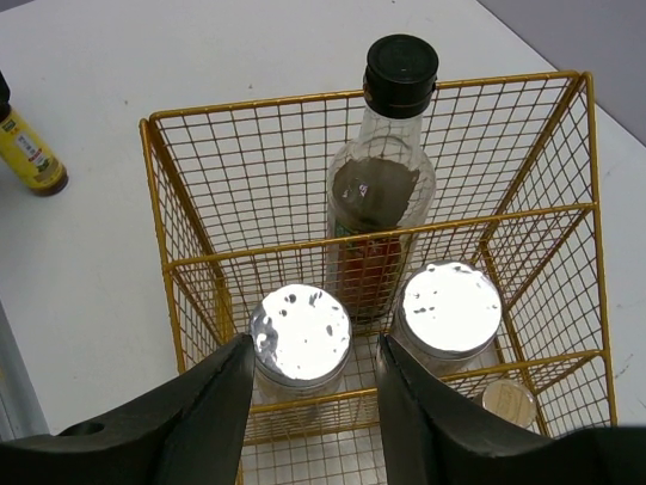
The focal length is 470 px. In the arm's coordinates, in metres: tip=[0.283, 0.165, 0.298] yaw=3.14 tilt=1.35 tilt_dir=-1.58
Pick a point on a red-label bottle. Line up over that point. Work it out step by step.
Red-label bottle: at (382, 203)
Spot straight below the gripper: (318, 460)
Error right in the image: about 0.035 m
Error up in the image: about 0.110 m
Image right, in the arm's axes = (cos(yaw), sin(yaw)) = (cos(3.14), sin(3.14)) = (-1.000, 0.002)
Image up, in the arm's axes = (-sin(yaw), cos(yaw)) = (-0.002, -1.000)
Move = error right * image right + error up * image up = 0.035 * (-1.000, 0.002) + 0.110 * (-0.002, -1.000) = (-0.035, -0.110) m
New position = tip + move = (0.283, 0.165) + (-0.035, -0.110) = (0.248, 0.055) m
Length of the move = sqrt((-0.035)^2 + (-0.110)^2) = 0.115 m
Already lined up (within 0.02 m)? 0.115 >= 0.02, so no
